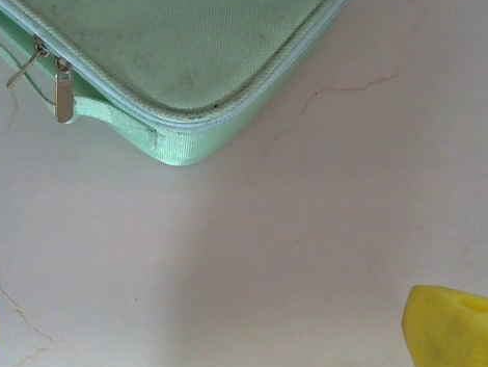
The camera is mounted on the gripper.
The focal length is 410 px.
How far forward is the mint-green case seen at (166, 19), measured from the fingertips along where the gripper points?
approximately 6.0 inches

Tell me whether the mint-green case seen at (166, 19) sits left of the fingers.
yep

wrist cam: the mint-green case seen at (166, 19) above or below the jaws' center line, how far
up: 1.7 inches

